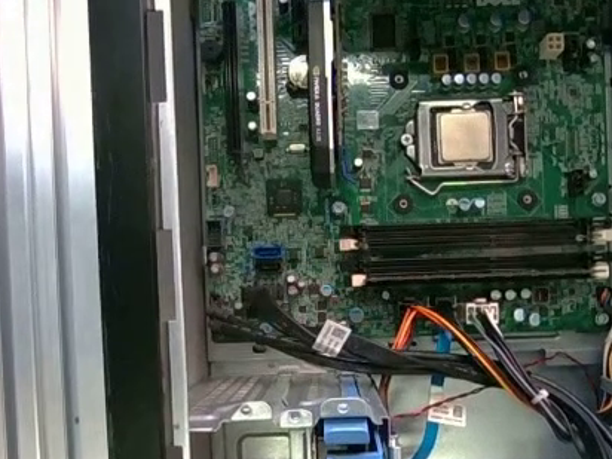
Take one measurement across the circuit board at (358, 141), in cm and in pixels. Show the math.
True span: about 24.1 cm
Edge pixels: (204, 146), (605, 135)
Apparent span = sqrt((605 - 204)^2 + (146 - 135)^2) = 401 px
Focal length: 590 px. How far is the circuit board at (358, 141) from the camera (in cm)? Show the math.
Distance = focal length * true span / apparent span = 590 * 24.1 / 401 = 35.5 cm
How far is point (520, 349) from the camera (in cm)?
36.5
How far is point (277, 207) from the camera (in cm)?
35.2
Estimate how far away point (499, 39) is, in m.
0.349
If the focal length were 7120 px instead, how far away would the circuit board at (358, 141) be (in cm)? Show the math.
Distance = focal length * true span / apparent span = 7120 * 24.1 / 401 = 427.9 cm
